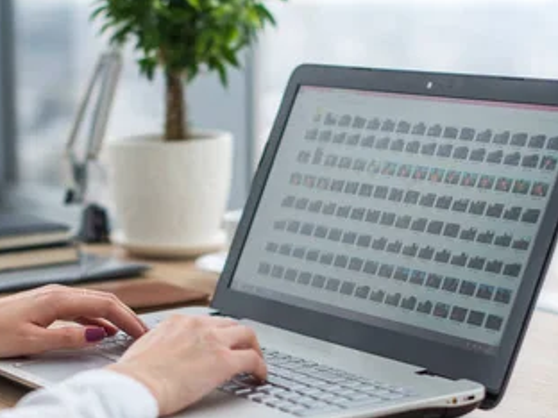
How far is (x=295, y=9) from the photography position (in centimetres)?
236

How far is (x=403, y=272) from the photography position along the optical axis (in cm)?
110

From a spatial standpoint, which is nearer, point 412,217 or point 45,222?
point 412,217

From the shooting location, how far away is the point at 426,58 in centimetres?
212

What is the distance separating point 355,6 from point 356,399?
4.47 feet

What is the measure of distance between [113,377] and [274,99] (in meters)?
1.57

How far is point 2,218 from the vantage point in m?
1.83

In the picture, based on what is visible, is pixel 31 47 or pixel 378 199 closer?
pixel 378 199

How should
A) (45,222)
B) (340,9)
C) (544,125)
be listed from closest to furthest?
(544,125), (45,222), (340,9)

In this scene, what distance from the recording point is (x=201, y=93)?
2.40 m

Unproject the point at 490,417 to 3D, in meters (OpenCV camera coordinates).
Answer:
(0.16, 0.16, 1.03)

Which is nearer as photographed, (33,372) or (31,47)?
(33,372)

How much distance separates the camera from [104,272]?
63.4 inches

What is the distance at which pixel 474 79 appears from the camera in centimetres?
112

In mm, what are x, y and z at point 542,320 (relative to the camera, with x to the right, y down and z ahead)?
(278, 118, 1419)

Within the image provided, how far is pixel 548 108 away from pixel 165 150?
31.1 inches

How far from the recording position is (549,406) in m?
1.07

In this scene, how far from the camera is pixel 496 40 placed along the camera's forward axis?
2.00 m

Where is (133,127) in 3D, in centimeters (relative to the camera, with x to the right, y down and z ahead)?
(-31, -17, 283)

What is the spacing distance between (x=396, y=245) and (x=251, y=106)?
4.45 ft

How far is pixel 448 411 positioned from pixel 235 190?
143 centimetres

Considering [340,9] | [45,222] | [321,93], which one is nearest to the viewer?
[321,93]

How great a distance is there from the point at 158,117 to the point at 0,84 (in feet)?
1.89
